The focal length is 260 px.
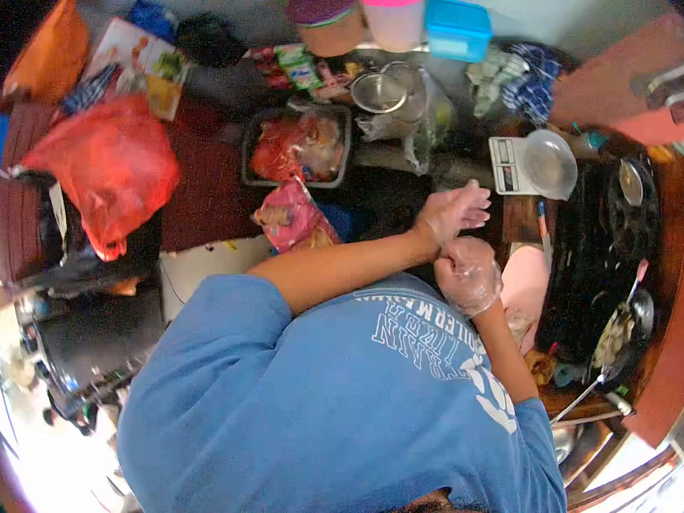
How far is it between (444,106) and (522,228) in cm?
46.2

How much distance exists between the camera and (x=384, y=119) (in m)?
0.734

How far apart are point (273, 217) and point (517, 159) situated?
2.616 ft

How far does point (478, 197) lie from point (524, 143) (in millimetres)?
339

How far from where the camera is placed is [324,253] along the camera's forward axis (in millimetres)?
380

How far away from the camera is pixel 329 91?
698mm

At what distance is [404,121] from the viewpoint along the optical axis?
0.703 meters

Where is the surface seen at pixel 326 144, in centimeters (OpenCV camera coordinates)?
(-5.5, -37.5, 83.0)

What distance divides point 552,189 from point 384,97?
53.8 centimetres

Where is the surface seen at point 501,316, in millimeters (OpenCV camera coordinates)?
(237, 89, 336)

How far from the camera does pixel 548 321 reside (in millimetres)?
562

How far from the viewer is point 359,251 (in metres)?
0.381

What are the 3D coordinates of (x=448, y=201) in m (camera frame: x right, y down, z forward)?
(0.150, -0.080, 0.349)

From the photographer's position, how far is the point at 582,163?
0.435 m

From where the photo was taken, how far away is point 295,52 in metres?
0.491

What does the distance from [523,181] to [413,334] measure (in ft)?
1.741

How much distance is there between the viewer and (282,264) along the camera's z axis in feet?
1.240
